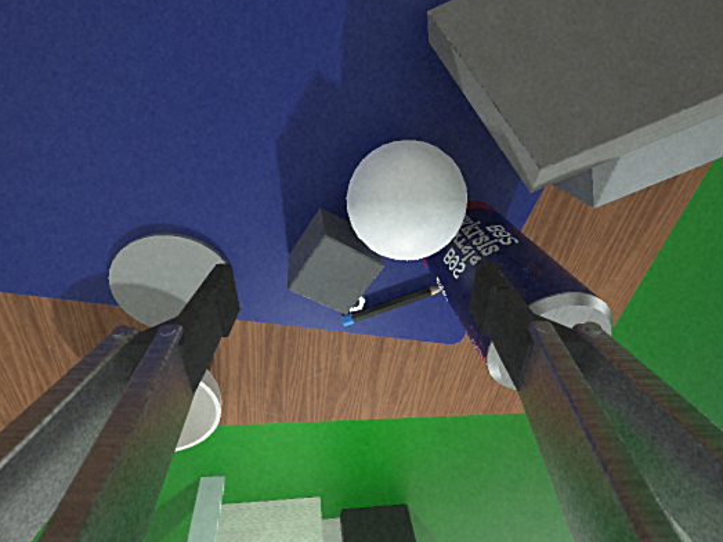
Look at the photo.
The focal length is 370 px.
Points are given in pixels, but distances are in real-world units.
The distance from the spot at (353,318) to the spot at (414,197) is 14.6 centimetres.
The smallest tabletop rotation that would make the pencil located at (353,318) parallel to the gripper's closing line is 17 deg.
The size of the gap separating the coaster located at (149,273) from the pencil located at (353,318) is 8.8 centimetres.
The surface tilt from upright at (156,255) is 90 deg.
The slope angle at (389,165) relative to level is 65 deg.
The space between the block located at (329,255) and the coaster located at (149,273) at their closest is 4.4 centimetres.
